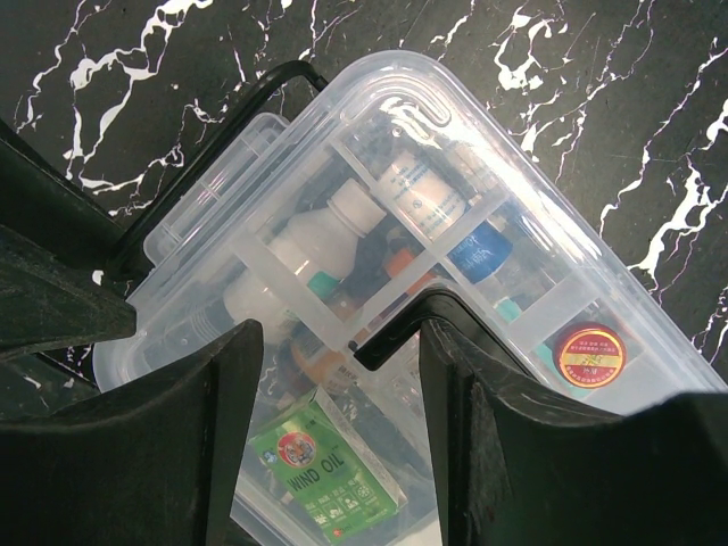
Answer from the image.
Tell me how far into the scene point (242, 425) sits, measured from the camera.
12.2 centimetres

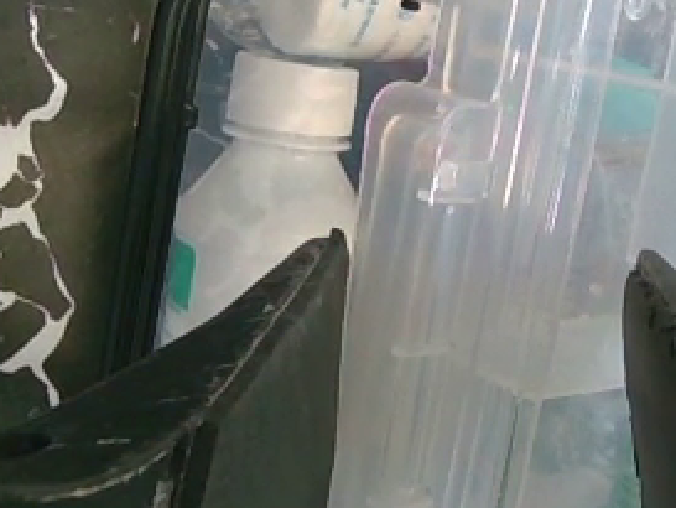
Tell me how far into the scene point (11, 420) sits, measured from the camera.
24.1 centimetres

